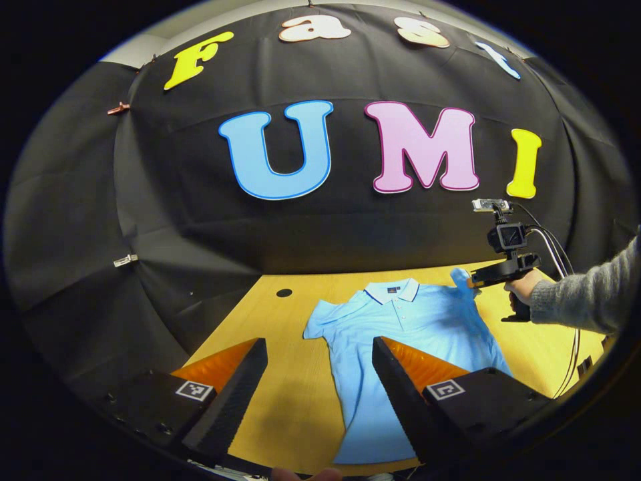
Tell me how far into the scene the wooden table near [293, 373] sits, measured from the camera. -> 0.359 m
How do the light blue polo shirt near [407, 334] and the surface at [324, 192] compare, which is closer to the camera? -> the light blue polo shirt near [407, 334]
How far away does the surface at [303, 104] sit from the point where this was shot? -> 0.480 m
